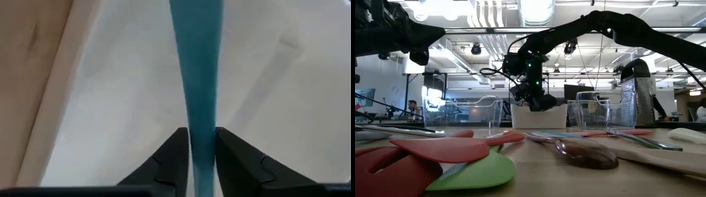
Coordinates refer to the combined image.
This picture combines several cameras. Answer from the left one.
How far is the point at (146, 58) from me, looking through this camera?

12.3 cm

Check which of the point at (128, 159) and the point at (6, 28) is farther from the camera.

the point at (128, 159)

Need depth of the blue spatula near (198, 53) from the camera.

7.7 cm

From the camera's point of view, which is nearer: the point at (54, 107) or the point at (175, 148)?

the point at (175, 148)

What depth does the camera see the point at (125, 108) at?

13.2 cm

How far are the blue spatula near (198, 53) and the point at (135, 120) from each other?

7.4 cm

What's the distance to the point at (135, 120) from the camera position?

13.8 cm

